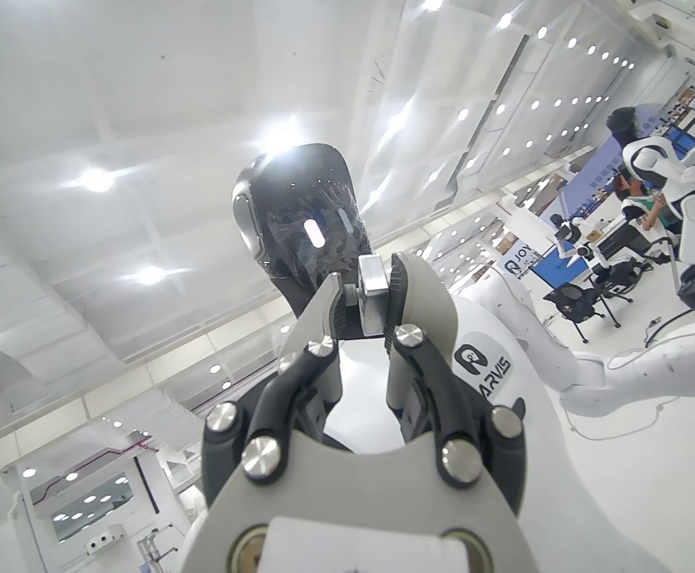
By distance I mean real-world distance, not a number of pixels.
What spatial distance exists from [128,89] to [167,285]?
2.271 m

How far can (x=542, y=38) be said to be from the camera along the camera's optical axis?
364.4cm

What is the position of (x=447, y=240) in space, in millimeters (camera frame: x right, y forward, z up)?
(2360, 6001, 1046)

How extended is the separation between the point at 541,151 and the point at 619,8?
2.977 meters

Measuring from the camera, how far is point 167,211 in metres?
2.912

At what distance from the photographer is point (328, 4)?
2257 mm

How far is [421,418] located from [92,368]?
16.527 ft

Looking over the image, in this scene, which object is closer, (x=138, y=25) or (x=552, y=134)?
(x=138, y=25)

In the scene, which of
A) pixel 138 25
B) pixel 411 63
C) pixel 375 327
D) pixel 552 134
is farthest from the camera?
pixel 552 134

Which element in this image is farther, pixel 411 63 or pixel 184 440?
pixel 184 440

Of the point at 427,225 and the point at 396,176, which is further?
the point at 427,225

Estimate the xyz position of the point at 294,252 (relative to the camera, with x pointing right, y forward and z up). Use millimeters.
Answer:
(-59, 339, 43)

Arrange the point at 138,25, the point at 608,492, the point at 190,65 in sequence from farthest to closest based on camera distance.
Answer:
the point at 190,65, the point at 138,25, the point at 608,492

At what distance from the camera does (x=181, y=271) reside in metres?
3.529

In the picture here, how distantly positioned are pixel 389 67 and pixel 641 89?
6.608m

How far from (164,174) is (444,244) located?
5.330 metres

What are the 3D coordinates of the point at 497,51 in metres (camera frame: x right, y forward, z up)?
(2.188, 3.506, 3.399)

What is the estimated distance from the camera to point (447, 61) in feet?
10.738

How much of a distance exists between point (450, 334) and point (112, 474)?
22.076 ft

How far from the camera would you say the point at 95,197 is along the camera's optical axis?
245.7 cm

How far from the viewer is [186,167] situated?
8.864 ft

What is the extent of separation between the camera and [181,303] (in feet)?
12.777

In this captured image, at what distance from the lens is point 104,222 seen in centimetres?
265.4
